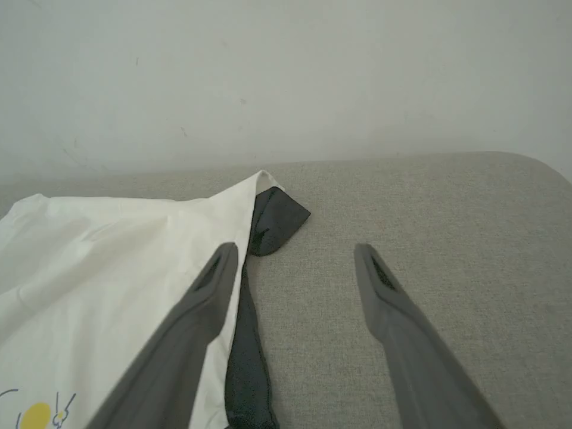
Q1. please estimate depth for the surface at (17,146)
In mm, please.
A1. ~591 mm

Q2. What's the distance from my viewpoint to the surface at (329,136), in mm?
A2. ~492 mm

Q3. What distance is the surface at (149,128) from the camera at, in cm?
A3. ~52.3 cm

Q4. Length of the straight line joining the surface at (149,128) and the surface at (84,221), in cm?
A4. ~23.8 cm

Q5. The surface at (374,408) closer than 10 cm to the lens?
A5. No

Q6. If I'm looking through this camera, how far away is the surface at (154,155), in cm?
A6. ~56.6 cm

